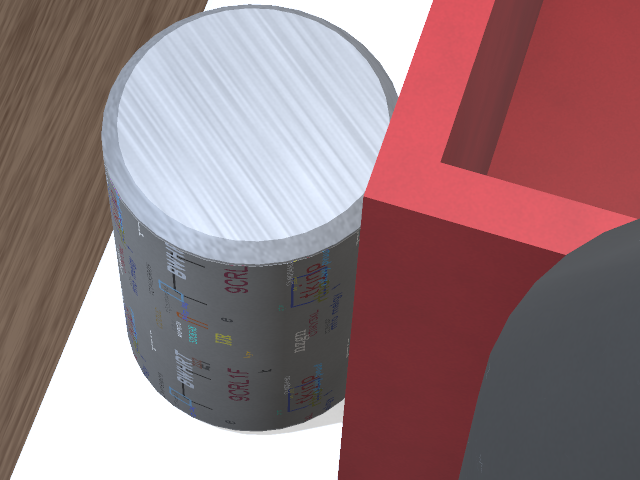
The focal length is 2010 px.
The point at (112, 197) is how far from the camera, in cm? 49.2 cm
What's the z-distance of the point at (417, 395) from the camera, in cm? 48.3 cm
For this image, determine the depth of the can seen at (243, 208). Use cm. 47.6 cm
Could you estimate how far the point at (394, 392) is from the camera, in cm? 48.5 cm
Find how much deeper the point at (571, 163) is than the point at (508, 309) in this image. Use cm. 17.6 cm
